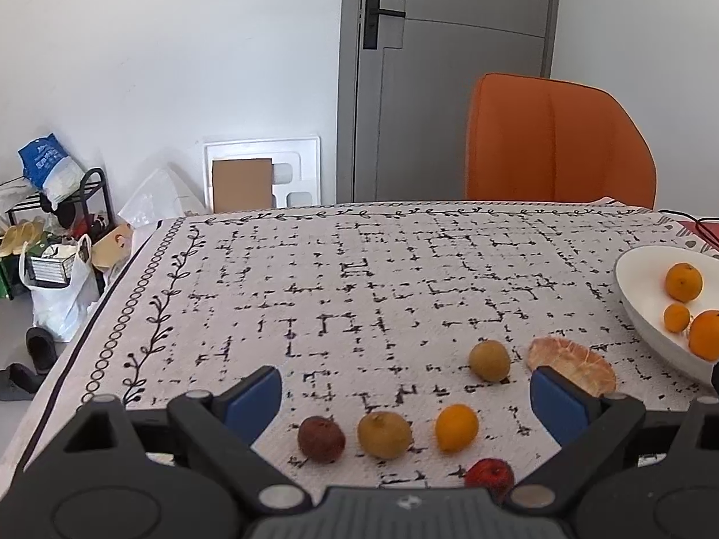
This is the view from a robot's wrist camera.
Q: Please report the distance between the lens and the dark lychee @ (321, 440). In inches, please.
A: about 7.8 inches
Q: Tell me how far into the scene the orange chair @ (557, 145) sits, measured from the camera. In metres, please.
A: about 0.830 metres
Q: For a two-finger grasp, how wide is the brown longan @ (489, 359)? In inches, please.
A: about 1.1 inches
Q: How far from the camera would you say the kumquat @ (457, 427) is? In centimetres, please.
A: about 21.4 centimetres
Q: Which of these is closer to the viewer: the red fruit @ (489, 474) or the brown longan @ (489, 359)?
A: the red fruit
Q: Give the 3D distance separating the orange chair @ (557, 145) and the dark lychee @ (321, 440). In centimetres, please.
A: about 80.0 centimetres
